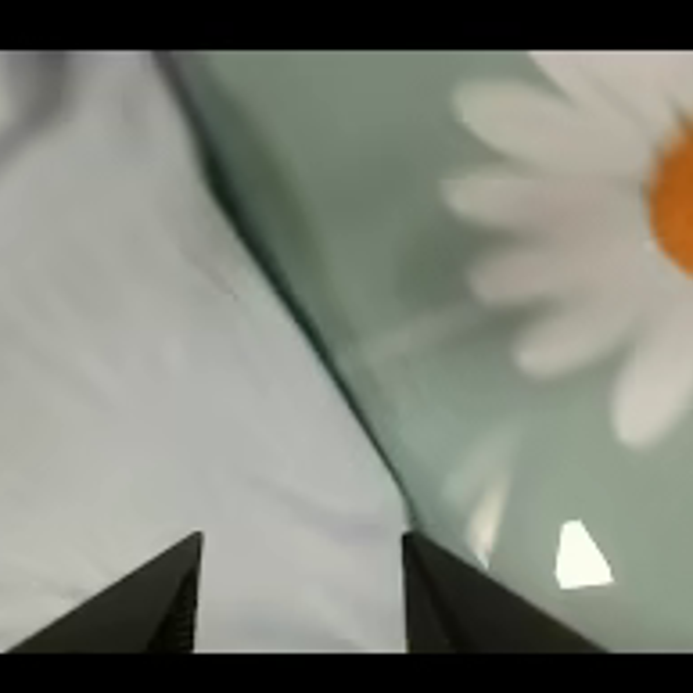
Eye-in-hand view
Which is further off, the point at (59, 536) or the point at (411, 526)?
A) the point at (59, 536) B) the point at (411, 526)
A) the point at (59, 536)
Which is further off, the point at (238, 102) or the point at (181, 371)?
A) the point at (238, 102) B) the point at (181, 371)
B) the point at (181, 371)
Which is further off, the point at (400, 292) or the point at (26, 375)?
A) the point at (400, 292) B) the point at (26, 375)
B) the point at (26, 375)
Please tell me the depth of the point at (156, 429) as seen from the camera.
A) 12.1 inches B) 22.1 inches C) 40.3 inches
A) 12.1 inches
